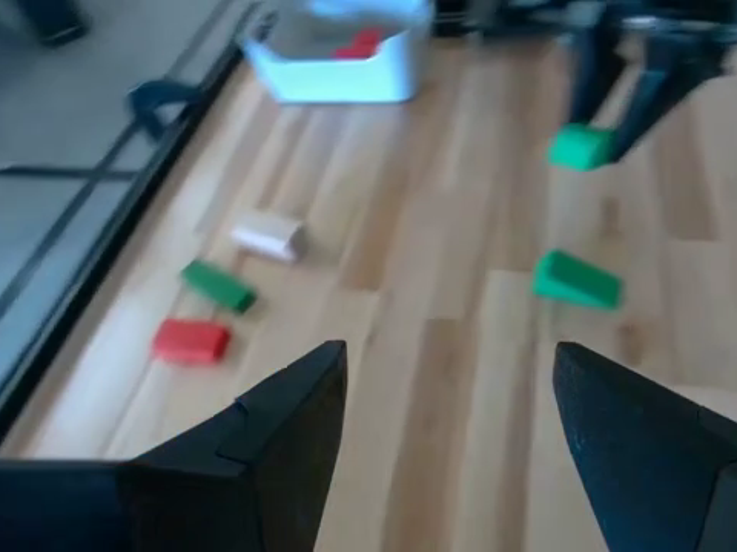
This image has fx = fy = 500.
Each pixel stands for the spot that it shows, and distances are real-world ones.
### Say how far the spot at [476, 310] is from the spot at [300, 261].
168mm.

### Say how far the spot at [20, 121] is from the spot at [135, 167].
884mm.

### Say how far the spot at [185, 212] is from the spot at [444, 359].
323mm.

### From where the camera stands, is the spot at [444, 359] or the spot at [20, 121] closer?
The spot at [444, 359].

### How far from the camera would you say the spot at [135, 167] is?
2091mm.

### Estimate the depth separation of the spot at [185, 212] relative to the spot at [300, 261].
76mm.

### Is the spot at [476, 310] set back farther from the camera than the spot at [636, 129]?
Yes.

